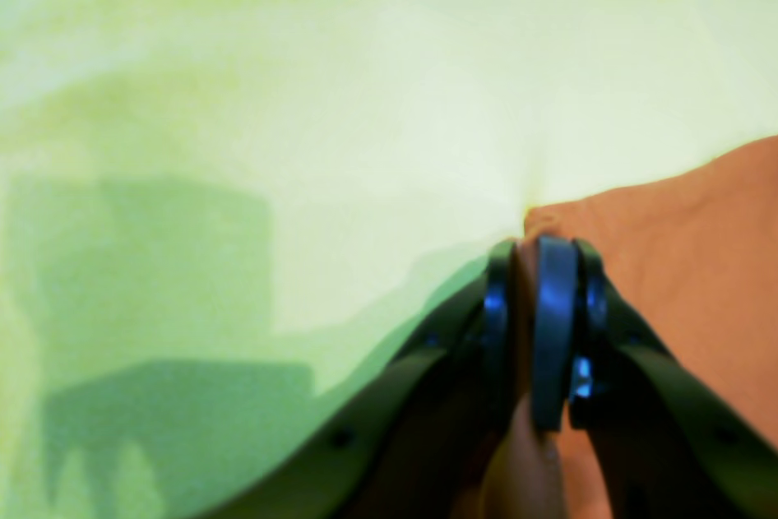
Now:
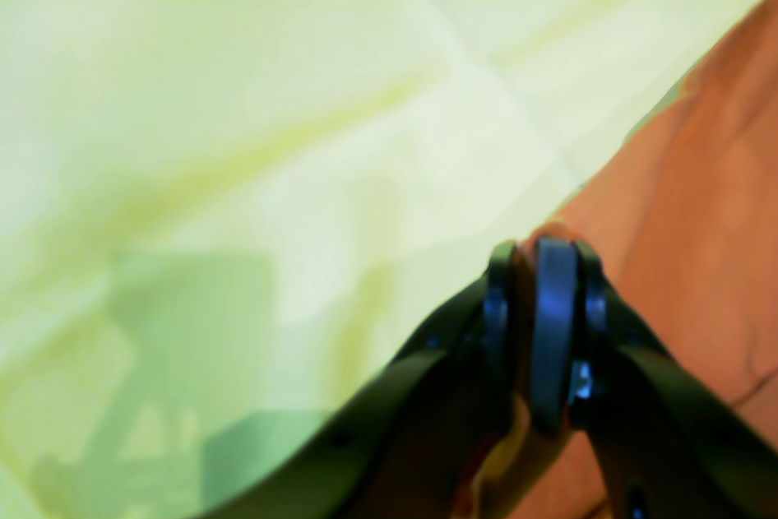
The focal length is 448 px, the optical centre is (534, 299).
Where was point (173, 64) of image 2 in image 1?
out of view
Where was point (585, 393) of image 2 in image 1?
on the gripper
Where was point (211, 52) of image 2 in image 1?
out of view
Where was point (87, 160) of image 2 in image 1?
out of view
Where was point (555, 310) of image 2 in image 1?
moved
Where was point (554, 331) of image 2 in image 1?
moved
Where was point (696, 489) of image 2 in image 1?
on the gripper
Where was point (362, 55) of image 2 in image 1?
out of view
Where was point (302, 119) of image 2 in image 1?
out of view
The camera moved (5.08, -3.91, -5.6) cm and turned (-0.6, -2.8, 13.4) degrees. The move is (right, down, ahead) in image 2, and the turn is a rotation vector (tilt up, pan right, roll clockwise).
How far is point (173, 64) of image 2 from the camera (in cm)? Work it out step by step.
Same point in image 1: out of view, so can't triangulate
Depth by eye ≈ 16.8 cm
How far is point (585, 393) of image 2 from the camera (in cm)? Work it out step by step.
Same point in image 1: it moves with the camera, so can't triangulate
Depth by eye ≈ 9.7 cm
